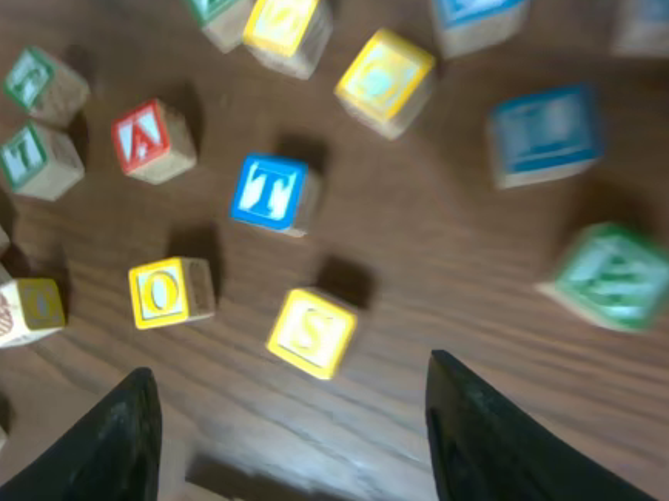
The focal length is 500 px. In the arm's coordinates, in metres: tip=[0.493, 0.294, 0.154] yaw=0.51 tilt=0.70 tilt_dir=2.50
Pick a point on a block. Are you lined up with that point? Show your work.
Block: at (289, 25)
Going straight down, the gripper lands at: (381, 356)
Error right in the image ~ -0.033 m
Error up in the image ~ 0.152 m
Image right, in the arm's axes = (cos(yaw), sin(yaw)) = (cos(0.51), sin(0.51)) = (0.873, 0.488)
Image up, in the arm's axes = (-sin(yaw), cos(yaw)) = (-0.488, 0.873)
Move = error right * image right + error up * image up = -0.033 * (0.873, 0.488) + 0.152 * (-0.488, 0.873) = (-0.103, 0.117) m
New position = tip + move = (0.493, 0.294) + (-0.103, 0.117) = (0.390, 0.411) m
Length of the move = sqrt((-0.103)**2 + 0.117**2) = 0.156 m
Lined up (within 0.02 m)? 0.156 >= 0.02, so no
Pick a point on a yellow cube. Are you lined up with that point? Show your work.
Yellow cube: at (316, 322)
Going straight down, the gripper lands at: (381, 356)
Error right in the image ~ -0.023 m
Error up in the image ~ 0.015 m
Image right, in the arm's axes = (cos(yaw), sin(yaw)) = (cos(0.51), sin(0.51)) = (0.873, 0.488)
Image up, in the arm's axes = (-sin(yaw), cos(yaw)) = (-0.488, 0.873)
Move = error right * image right + error up * image up = -0.023 * (0.873, 0.488) + 0.015 * (-0.488, 0.873) = (-0.027, 0.002) m
New position = tip + move = (0.493, 0.294) + (-0.027, 0.002) = (0.466, 0.296) m
Length of the move = sqrt((-0.027)**2 + 0.002**2) = 0.027 m
Lined up (within 0.02 m)? 0.027 >= 0.02, so no
